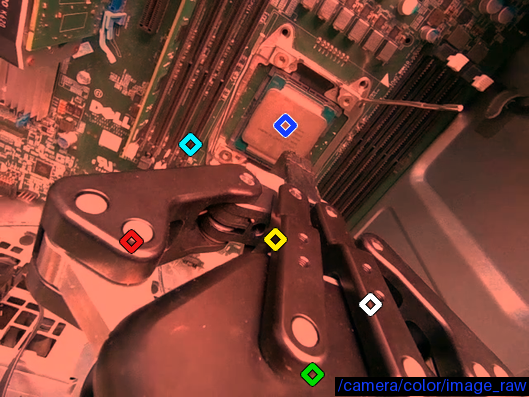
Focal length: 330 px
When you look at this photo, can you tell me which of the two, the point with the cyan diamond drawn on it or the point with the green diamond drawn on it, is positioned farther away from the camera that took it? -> the point with the cyan diamond drawn on it
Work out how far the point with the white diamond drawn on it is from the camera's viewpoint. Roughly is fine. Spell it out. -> eight centimetres
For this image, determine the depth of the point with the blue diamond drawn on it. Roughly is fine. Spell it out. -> twenty centimetres
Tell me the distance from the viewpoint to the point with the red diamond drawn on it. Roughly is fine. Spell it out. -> seven centimetres
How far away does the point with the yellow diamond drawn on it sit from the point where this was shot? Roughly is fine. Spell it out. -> nine centimetres
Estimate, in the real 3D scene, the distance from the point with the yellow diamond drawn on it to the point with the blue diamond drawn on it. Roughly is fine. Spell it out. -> twelve centimetres
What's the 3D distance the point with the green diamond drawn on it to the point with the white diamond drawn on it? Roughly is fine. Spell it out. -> three centimetres
